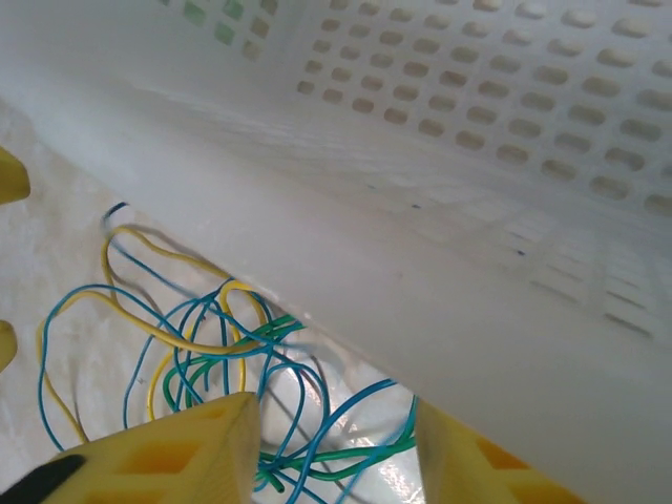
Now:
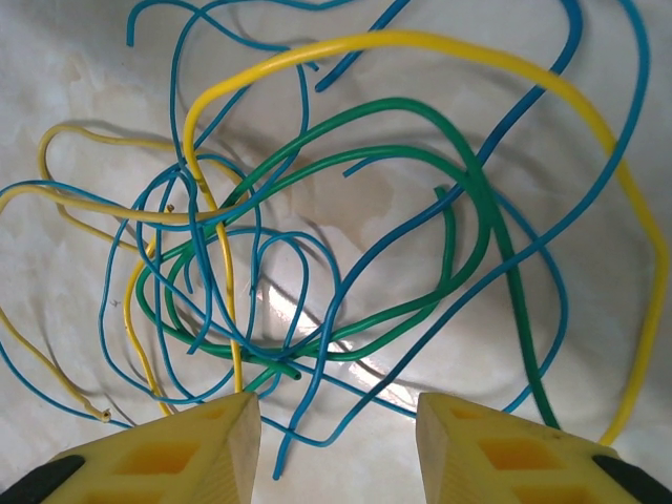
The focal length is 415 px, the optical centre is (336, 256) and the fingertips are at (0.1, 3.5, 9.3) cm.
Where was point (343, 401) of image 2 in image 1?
out of view
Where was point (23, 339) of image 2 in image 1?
[54, 392]
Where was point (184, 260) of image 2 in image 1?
[206, 368]
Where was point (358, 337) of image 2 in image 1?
[339, 461]
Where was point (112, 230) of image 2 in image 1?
[152, 322]
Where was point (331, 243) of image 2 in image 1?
[326, 378]
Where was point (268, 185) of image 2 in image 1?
[283, 327]
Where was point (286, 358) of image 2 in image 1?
[274, 469]
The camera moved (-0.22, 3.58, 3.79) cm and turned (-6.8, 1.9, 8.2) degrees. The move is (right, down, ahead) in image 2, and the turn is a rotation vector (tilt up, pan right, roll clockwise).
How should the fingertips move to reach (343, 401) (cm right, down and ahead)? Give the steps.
Same point in image 1: out of view, so can't triangulate
Estimated depth: about 14.8 cm
Right of the camera = (x - centre x) * depth / focal length = (343 - 336) * 14.8 / 415 = 0.2 cm
Down from the camera = (y - centre y) * depth / focal length = (401 - 256) * 14.8 / 415 = 5.2 cm
Offset = (right, down, depth) - fingertips = (0.2, 5.2, 14.8) - (0.1, 3.5, 9.3) = (0.1, 1.7, 5.5) cm
Between the fingers? no
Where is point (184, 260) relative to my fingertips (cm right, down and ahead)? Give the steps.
Same point in image 1: (206, 368)
Lens distortion: small
With the camera's turn undone = (206, 368) rotated by (6.8, -1.9, -8.2) degrees = (208, 335)
Shift in y = 335 - 260 = 75 px
Pixels from centre = 335 - 256 = 79 px
Depth = (focal length * move down - pixels from centre * move ahead) / shift = (415 * 3.58 - 79 * 3.79) / 75 = (1485.7 - 299.41) / 75 = 1186.29 / 75 = 15.8 cm
Right of the camera = (x - centre x) * depth / focal length = (184 - 336) * 15.8 / 415 = -5.8 cm
Down from the camera = (y - centre y) * depth / focal length = (260 - 256) * 15.8 / 415 = 0.2 cm
Offset = (right, down, depth) - fingertips = (-5.8, 0.2, 15.8) - (0.1, 3.5, 9.3) = (-5.9, -3.3, 6.5) cm
Between the fingers? no
